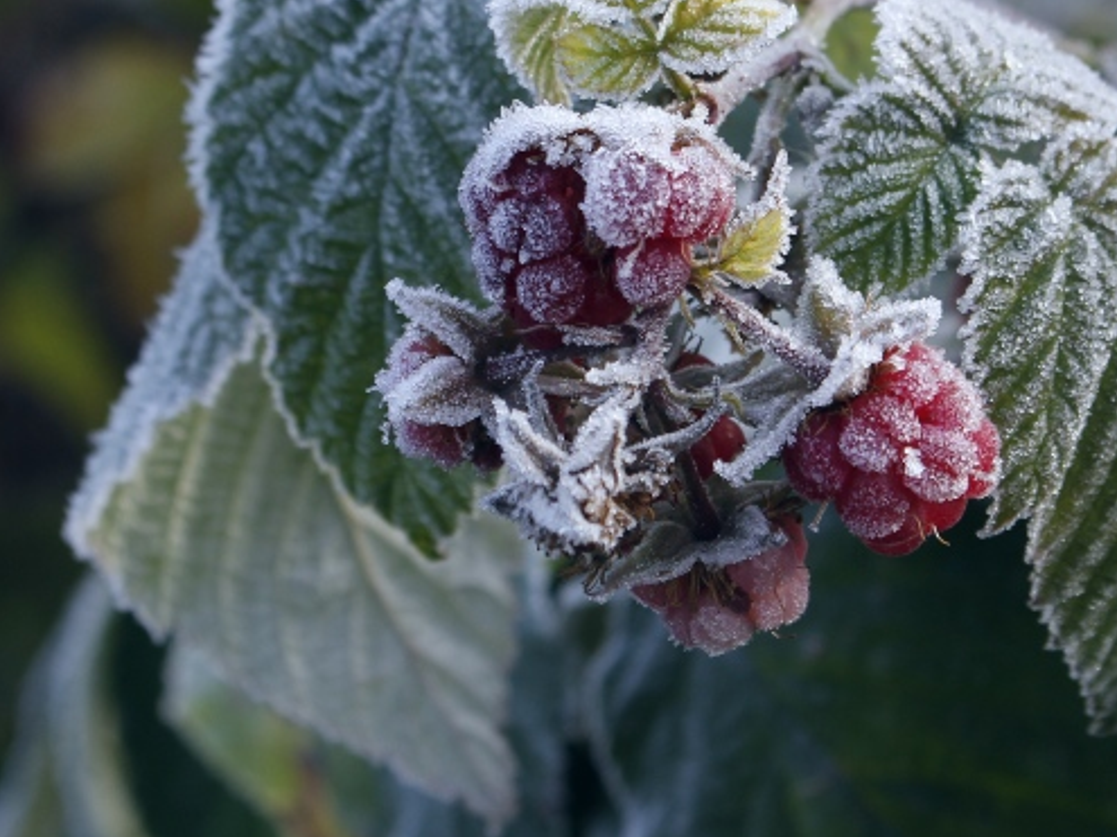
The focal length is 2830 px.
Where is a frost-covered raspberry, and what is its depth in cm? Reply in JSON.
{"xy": [592, 210], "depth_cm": 18.0}
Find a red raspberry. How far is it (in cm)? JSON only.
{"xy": [899, 452], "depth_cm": 18.4}
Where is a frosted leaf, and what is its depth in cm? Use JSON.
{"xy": [380, 107], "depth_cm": 21.2}
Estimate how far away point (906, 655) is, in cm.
26.5
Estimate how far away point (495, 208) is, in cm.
18.6
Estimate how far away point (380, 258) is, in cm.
20.8
